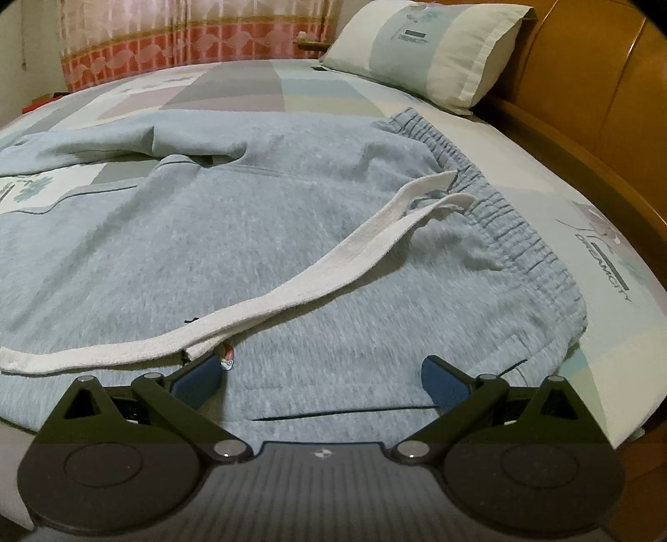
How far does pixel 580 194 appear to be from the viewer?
0.385 meters

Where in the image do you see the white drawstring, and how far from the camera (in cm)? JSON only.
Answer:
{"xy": [292, 300], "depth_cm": 17.4}

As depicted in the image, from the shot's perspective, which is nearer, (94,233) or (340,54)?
(94,233)

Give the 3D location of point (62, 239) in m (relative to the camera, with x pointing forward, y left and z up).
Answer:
(0.201, 0.228, 0.042)

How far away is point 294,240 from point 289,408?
0.118 metres

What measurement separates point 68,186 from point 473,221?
17.30 inches

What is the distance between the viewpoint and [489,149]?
433 millimetres

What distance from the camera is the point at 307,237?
0.714ft

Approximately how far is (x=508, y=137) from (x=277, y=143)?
587mm

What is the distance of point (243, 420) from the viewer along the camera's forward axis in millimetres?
129

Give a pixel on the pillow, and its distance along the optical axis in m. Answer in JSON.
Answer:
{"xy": [425, 46], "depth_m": 0.530}

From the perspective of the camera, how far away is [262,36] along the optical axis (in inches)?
67.00

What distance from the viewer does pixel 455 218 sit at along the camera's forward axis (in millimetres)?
216

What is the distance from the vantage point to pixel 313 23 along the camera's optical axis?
66.00 inches

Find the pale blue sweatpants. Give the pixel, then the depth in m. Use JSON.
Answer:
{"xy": [292, 259], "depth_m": 0.204}

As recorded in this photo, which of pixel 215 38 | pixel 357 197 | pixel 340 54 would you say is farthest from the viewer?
pixel 215 38

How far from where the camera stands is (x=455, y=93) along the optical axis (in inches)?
21.00

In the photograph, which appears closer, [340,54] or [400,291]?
[400,291]

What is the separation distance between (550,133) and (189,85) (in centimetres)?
83.5

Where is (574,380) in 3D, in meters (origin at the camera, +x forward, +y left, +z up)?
(0.147, -0.166, -0.061)
